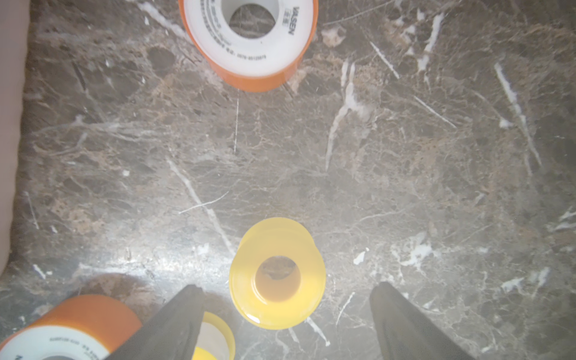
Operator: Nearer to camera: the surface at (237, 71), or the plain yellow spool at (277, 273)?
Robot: The surface at (237, 71).
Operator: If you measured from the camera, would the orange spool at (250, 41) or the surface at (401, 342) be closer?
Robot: The surface at (401, 342).
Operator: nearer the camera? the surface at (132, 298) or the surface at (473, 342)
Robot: The surface at (132, 298).
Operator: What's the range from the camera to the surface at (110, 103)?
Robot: Roughly 126 mm.
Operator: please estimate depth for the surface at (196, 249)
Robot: Roughly 140 mm.
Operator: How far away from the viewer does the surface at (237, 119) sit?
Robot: Roughly 134 mm.
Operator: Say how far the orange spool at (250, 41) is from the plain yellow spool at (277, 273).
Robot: Roughly 140 mm.
